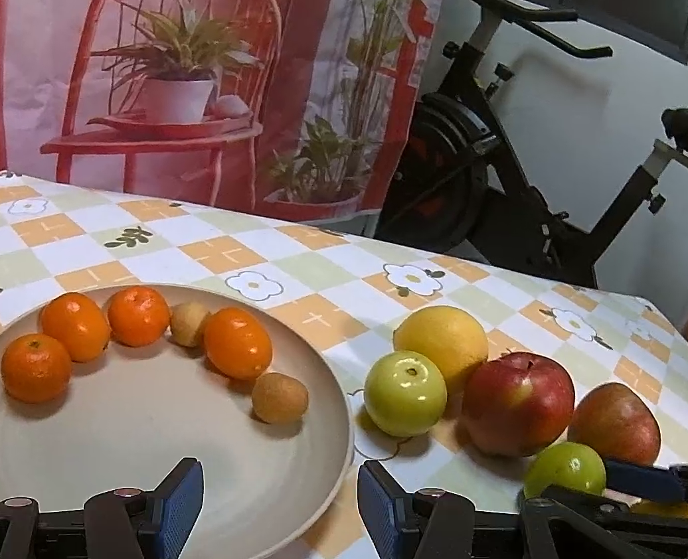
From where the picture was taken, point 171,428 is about 0.229 m away.
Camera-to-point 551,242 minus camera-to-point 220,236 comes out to 0.791 m.
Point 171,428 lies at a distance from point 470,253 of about 1.359 m.
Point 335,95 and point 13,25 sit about 0.721 m from each other.
